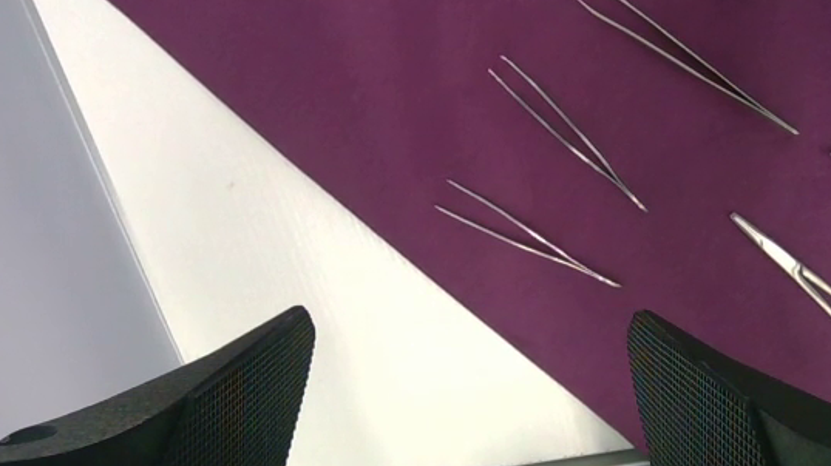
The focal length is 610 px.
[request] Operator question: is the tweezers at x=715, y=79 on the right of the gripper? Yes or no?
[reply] Yes.
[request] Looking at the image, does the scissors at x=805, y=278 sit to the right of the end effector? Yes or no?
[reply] Yes.
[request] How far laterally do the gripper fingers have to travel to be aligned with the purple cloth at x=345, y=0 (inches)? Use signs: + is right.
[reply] -2.4
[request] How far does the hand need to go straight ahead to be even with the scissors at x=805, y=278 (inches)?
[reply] 3.7
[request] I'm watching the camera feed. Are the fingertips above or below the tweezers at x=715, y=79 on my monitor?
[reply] Below.
